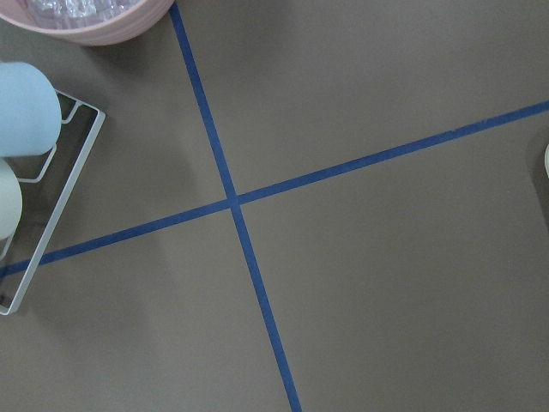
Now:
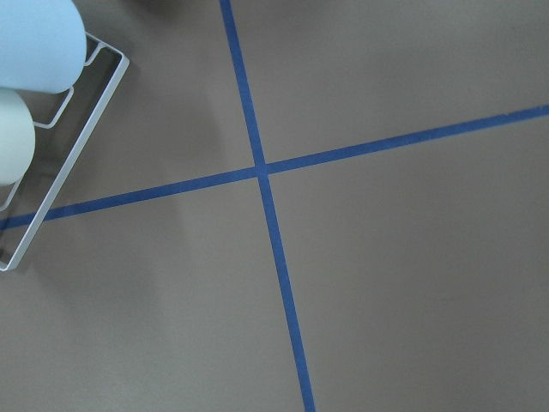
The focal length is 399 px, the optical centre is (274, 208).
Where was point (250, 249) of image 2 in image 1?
[229, 275]
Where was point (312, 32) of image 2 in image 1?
[268, 73]
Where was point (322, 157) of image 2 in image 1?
[288, 185]
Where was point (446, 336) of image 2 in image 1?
[418, 340]
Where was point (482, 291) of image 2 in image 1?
[447, 295]
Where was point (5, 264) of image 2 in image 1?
[6, 308]
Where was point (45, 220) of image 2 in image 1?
[40, 264]
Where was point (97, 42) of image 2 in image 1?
[74, 101]
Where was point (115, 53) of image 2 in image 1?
[91, 109]
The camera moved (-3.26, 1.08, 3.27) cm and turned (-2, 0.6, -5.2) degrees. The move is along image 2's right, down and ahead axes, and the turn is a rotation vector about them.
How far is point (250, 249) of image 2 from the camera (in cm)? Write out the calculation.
In image 1: (229, 275)
Lens distortion: small
Without the rotation = (229, 275) rotated by (2, -0.6, 5.2) degrees = (220, 256)
Shift in x = 220 - 250 = -30 px
Pixels from centre = 220 - 274 = -54 px
Depth = (focal length · move right - pixels from centre · move ahead) / shift = (399 · (-3.26) - (-54) · 3.27) / (-30) = (-1300.74 - (-176.58)) / (-30) = -1124.16 / (-30) = 37.5 cm
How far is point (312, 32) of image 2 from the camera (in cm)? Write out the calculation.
In image 1: (268, 73)
Lens distortion: small
Without the rotation = (268, 73) rotated by (2, -0.6, 5.2) degrees = (277, 57)
Shift in x = 277 - 312 = -35 px
Pixels from centre = 277 - 274 = 3 px
Depth = (focal length · move right - pixels from centre · move ahead) / shift = (399 · (-3.26) - 3 · 3.27) / (-35) = (-1300.74 - 9.81) / (-35) = -1310.55 / (-35) = 37.4 cm
